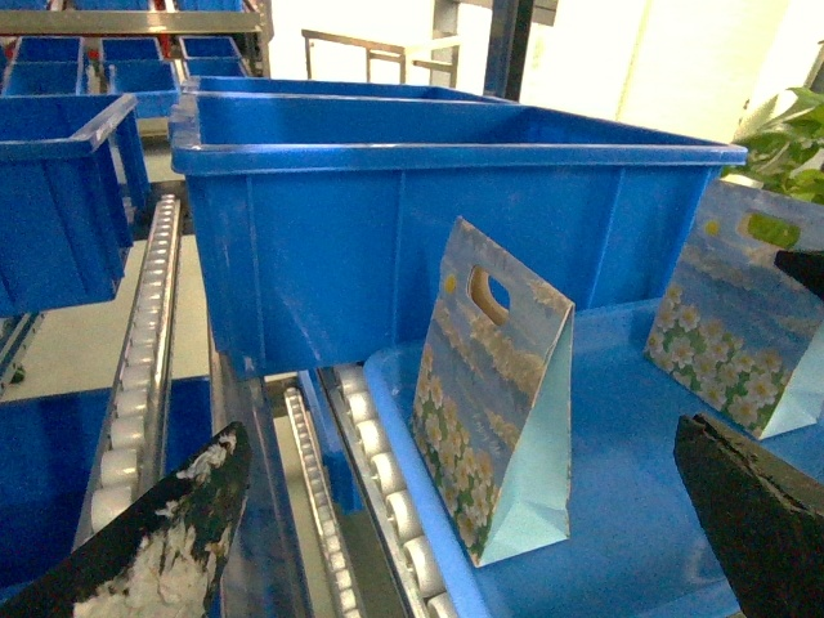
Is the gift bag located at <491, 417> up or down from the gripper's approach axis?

down

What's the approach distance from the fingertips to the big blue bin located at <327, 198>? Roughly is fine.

approximately 26 cm

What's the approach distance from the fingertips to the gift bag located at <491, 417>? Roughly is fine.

approximately 12 cm

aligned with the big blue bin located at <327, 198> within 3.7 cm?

no

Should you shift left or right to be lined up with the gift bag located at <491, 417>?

right

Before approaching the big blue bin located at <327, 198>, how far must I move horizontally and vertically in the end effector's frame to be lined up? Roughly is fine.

left by 7 cm and down by 4 cm

